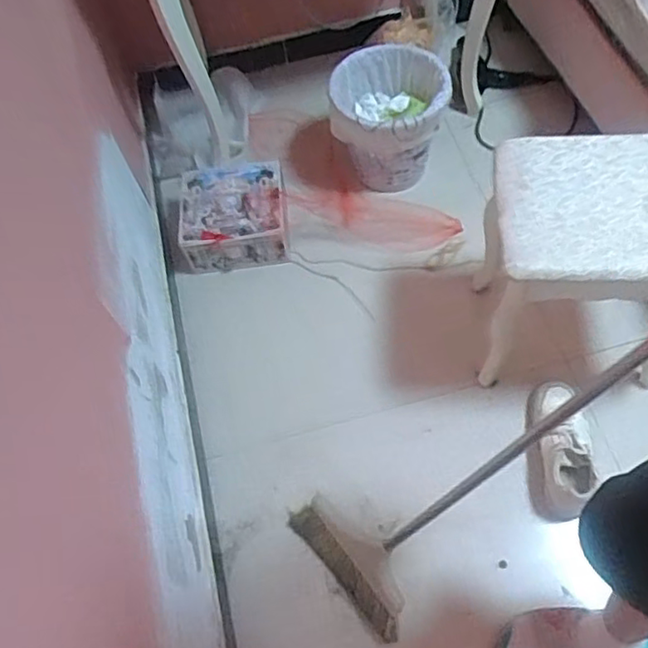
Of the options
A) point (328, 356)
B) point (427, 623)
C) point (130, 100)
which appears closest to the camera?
point (427, 623)

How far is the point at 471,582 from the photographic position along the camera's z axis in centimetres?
113.1

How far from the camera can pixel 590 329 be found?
4.332 feet

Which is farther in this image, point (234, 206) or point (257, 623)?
point (234, 206)

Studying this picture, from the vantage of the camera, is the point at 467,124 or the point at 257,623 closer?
the point at 257,623

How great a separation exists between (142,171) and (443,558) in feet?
3.91

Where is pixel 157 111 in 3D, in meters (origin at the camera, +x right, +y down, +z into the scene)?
(-0.460, -0.586, 1.732)

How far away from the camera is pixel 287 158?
1841mm

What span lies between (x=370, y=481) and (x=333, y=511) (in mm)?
94

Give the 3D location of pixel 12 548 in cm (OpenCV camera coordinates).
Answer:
(-62.0, 44.7, 124.4)

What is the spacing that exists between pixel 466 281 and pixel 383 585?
721 mm

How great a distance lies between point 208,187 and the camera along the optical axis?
1.54 metres

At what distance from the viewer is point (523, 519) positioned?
1185mm

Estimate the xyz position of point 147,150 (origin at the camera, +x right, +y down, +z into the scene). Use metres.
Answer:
(-0.480, -0.472, 1.706)

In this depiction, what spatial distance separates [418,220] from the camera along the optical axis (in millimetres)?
1515

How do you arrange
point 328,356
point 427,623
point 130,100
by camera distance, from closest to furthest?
1. point 427,623
2. point 328,356
3. point 130,100

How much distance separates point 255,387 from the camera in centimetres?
149.1

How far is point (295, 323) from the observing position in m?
1.51

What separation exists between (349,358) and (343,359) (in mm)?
16

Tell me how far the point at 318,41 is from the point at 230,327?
38.58 inches

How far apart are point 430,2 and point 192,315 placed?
1.08 meters

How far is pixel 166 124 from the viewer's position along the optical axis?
1754 millimetres

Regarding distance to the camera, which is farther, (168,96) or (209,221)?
(168,96)
